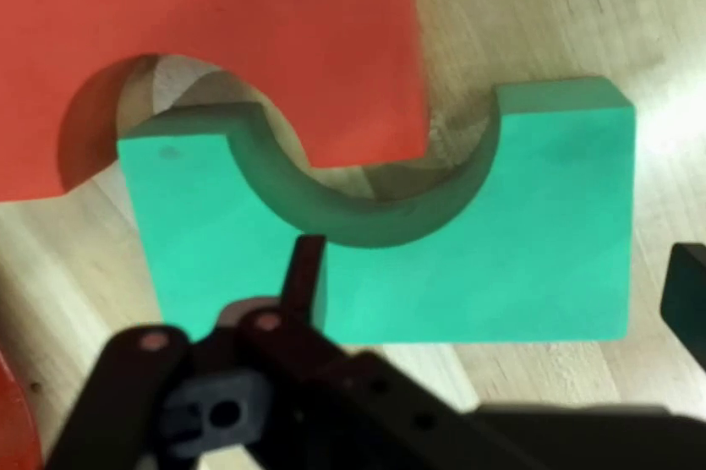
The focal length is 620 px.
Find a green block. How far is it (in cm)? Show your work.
Location: (486, 259)
Opposite edges: (137, 220), (631, 208)
Apparent size = sqrt((631 - 137)**2 + (220 - 208)**2) = 494 px
Real size ~ 14.9 cm
Depth = focal length * real size / apparent size = 620 * 14.9 / 494 = 18.7 cm
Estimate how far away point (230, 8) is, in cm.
16.8
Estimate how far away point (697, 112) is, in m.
0.199
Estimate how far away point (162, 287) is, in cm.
20.4
